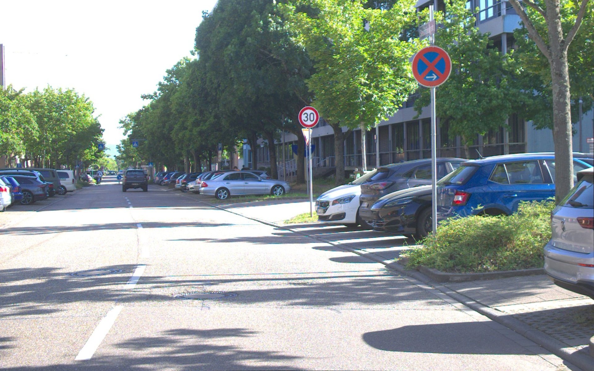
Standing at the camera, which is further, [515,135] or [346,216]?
[515,135]

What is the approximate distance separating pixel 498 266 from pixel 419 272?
4.11 feet

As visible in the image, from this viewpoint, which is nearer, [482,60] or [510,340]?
[510,340]

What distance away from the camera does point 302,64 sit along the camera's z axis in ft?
160

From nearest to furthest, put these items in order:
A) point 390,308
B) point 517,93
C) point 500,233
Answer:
point 390,308
point 500,233
point 517,93

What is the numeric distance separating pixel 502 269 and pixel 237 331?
4908 millimetres

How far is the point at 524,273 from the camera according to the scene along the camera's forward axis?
1337 cm

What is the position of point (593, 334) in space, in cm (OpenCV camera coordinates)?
(261, 132, 926)

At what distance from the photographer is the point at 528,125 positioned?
5518 cm

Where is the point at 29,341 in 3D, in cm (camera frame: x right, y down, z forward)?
(-232, 139, 929)

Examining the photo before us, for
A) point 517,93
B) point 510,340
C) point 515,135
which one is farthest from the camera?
point 515,135

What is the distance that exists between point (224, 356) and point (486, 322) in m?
3.24

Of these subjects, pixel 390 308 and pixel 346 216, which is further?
pixel 346 216

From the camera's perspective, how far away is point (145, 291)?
12806 mm

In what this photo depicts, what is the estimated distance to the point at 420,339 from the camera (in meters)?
9.50

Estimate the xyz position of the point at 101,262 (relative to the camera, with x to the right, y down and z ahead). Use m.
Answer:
(-3.08, 1.28, 16.89)

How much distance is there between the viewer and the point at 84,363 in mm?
8148

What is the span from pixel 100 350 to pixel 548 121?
39420mm

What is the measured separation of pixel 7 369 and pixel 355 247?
40.5 feet

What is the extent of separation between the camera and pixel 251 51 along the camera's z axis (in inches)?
1915

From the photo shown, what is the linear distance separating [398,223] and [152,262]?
519cm

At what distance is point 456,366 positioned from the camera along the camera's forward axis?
8140 millimetres

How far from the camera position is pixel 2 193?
116ft
